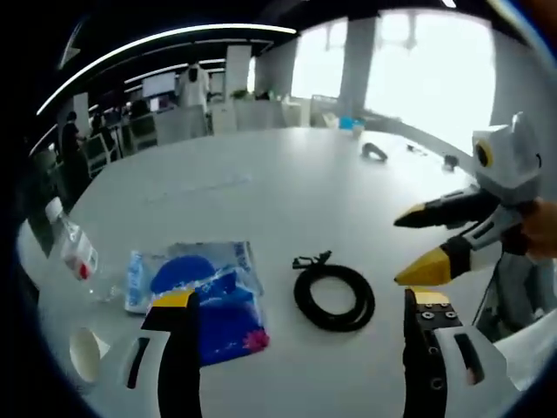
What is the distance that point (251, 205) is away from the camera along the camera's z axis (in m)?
0.380

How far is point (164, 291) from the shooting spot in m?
0.190

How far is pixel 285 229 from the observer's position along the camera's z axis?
333mm

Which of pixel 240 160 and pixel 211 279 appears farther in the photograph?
pixel 240 160

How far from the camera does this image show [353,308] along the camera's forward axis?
21.3 centimetres

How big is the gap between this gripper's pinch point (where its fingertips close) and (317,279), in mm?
139

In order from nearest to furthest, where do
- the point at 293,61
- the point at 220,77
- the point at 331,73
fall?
the point at 331,73 → the point at 293,61 → the point at 220,77

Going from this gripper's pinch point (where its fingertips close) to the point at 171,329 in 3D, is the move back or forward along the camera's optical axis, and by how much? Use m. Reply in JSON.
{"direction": "back", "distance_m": 0.069}

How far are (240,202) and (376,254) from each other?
0.291 meters

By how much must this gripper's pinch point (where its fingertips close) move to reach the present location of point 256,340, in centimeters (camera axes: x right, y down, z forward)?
(-4.1, 9.0, 4.2)

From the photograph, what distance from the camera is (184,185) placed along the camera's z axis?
428 millimetres

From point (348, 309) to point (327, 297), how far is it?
3.4cm

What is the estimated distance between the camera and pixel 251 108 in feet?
4.265

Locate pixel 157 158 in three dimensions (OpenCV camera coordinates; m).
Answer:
(-0.576, -0.229, 0.588)

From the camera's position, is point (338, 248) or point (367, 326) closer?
point (367, 326)

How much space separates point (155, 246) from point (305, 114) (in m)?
3.653

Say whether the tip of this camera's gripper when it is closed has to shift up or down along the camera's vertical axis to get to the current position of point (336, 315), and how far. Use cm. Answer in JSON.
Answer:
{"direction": "down", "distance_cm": 7.4}

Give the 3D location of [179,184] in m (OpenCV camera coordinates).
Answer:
(-0.321, -0.082, 0.433)

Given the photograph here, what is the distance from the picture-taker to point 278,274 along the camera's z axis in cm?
25.4

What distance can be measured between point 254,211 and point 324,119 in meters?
1.389

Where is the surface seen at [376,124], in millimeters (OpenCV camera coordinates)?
(1061, -1172, 2075)

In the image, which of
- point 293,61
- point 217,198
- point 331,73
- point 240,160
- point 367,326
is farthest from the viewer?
point 293,61

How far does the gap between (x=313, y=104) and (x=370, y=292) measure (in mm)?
1760

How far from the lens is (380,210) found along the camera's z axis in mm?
409

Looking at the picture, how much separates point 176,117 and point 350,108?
65.67 inches

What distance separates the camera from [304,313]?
0.667 ft

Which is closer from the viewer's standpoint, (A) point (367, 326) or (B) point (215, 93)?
(A) point (367, 326)
